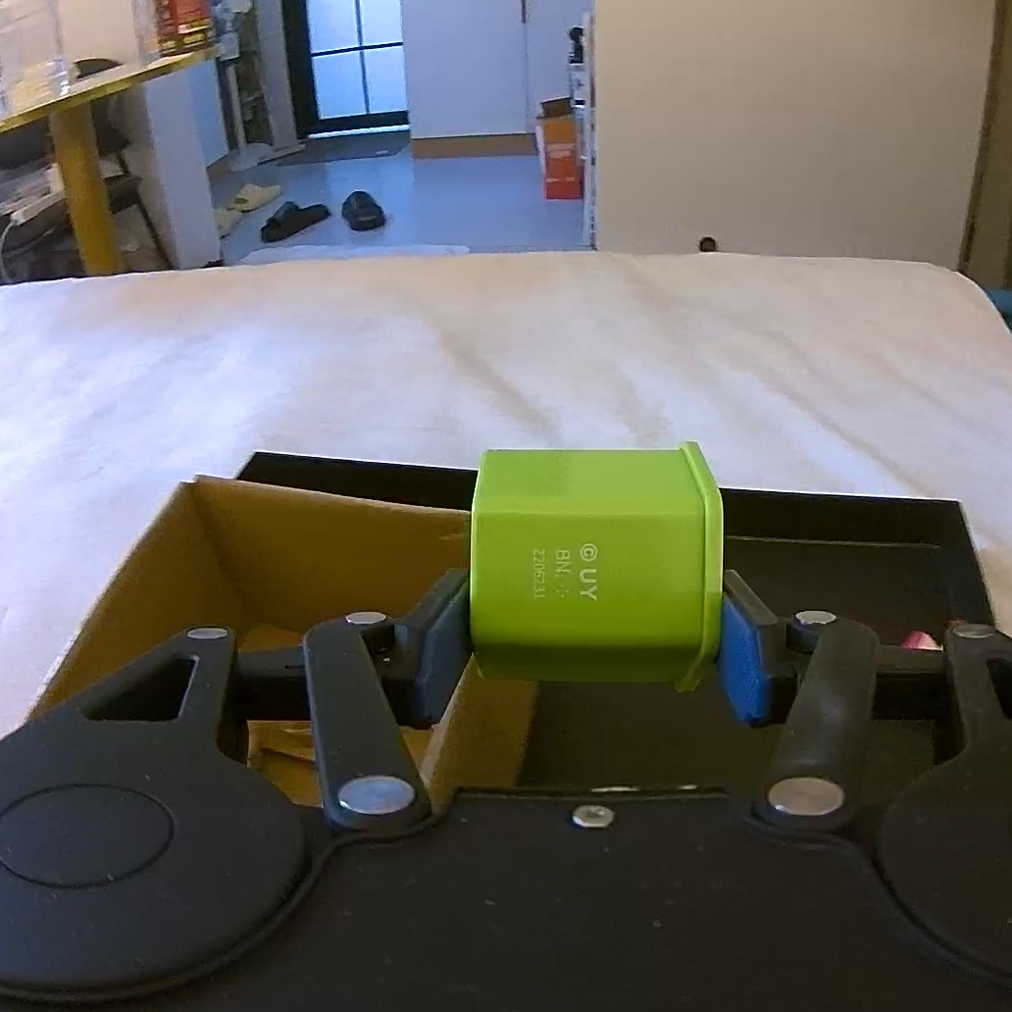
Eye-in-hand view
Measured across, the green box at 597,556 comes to 4 cm.
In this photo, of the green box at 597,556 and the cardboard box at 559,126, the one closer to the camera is the green box.
